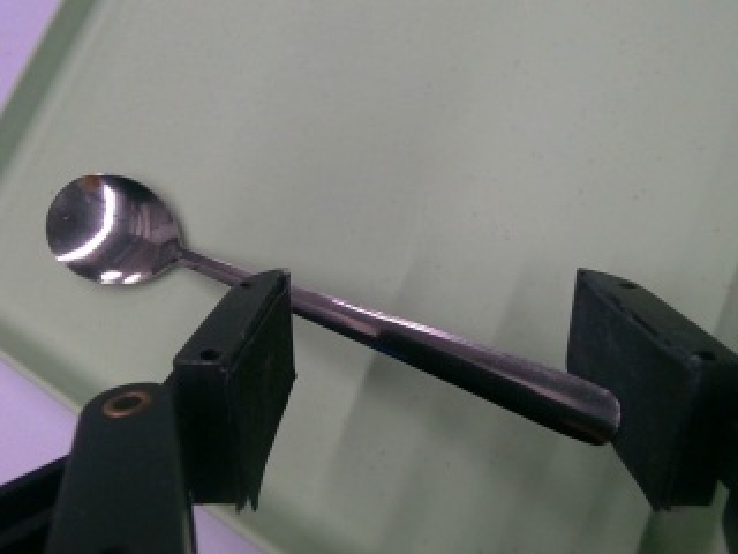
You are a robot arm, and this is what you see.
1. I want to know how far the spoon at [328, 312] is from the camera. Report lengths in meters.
0.105 m
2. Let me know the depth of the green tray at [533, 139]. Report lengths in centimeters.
13.2 cm
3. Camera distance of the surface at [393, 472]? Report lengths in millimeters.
124 mm
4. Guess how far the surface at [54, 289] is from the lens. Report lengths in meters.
0.182 m
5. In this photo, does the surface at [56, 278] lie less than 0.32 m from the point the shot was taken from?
yes
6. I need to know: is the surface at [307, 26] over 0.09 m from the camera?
yes
